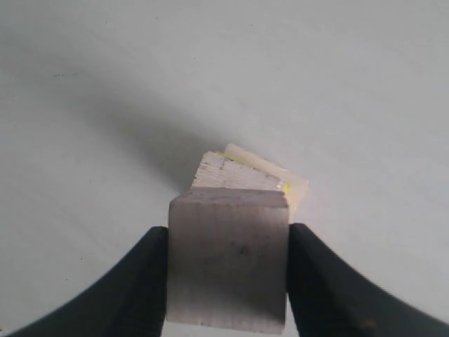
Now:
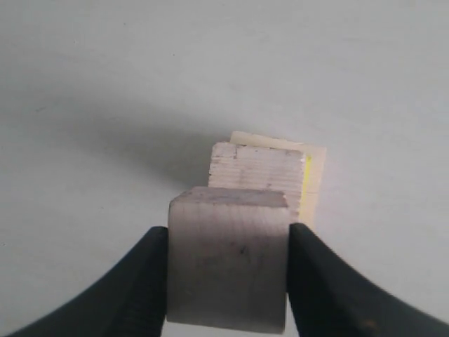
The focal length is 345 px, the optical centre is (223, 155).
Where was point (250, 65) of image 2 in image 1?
[261, 87]
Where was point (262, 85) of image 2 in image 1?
[266, 108]
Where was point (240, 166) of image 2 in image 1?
[224, 177]
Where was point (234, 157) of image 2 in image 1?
[220, 168]
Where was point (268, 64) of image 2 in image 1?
[277, 91]
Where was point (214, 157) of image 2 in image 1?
[203, 163]
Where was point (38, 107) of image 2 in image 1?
[55, 73]
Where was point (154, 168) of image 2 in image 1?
[148, 159]
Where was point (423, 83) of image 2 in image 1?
[412, 145]
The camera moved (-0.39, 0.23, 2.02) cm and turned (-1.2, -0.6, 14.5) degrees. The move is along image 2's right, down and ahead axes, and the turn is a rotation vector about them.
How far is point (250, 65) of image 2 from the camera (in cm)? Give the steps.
Match in image 1: (261, 87)
Lens distortion: small
Without the rotation = (261, 87) rotated by (1.2, 0.6, -14.5) degrees = (246, 72)
Shift in y = 72 - 65 = 7 px, too small to triangulate
Depth ≈ 38.0 cm
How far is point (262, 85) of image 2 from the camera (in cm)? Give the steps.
Match in image 1: (266, 108)
Lens distortion: small
Without the rotation = (266, 108) rotated by (1.2, 0.6, -14.5) degrees = (256, 91)
Shift in x = 256 - 262 = -6 px, too small to triangulate
Depth ≈ 37.6 cm
